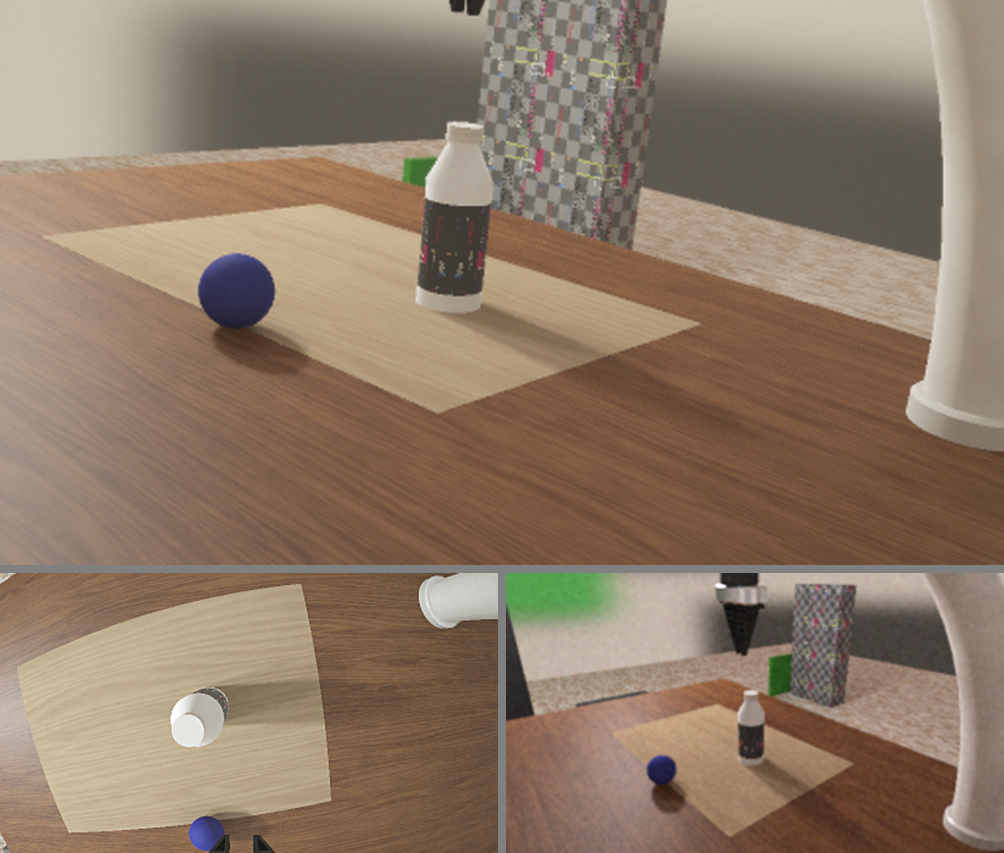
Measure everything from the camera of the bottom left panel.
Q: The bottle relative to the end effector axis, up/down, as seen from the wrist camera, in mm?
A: Up: 53mm.
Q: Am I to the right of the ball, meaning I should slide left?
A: Yes.
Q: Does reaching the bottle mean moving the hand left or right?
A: Left.
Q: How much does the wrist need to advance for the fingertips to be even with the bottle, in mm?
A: 94mm.
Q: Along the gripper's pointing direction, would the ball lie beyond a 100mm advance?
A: Yes.
